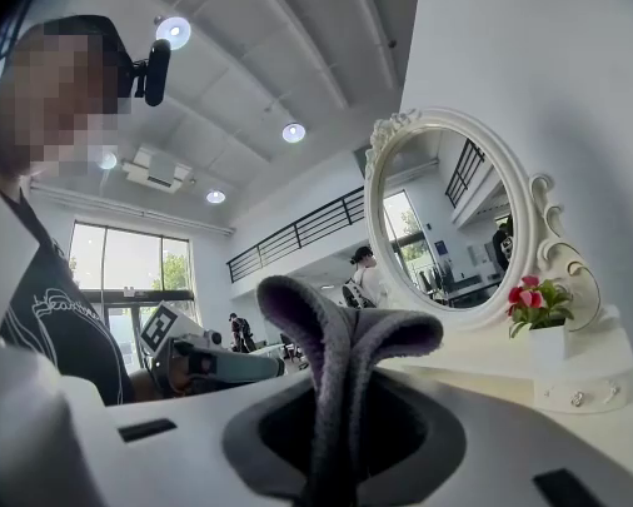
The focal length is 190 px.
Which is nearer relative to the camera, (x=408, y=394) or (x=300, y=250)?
(x=408, y=394)

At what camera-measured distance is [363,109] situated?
14.911 feet

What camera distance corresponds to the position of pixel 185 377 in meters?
0.174

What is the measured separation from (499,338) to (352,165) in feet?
16.578

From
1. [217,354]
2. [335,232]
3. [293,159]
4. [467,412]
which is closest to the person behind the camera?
[467,412]

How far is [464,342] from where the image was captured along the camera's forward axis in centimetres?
38.4

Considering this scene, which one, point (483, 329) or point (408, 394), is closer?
point (408, 394)

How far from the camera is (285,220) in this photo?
5363mm

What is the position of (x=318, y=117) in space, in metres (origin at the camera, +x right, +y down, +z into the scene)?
(-0.053, -3.772, 4.722)

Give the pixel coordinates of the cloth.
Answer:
(347,341)

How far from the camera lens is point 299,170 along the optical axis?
17.343 feet

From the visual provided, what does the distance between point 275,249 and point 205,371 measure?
5375 millimetres

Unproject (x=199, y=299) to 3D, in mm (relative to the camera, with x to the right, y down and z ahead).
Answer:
(-3399, 1249, 5021)

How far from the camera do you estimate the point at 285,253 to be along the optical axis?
5274 millimetres

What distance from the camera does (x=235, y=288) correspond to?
5980 mm

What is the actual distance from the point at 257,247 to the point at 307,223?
5.889ft

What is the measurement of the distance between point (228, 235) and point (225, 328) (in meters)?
3.056

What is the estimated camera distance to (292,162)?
541.7cm
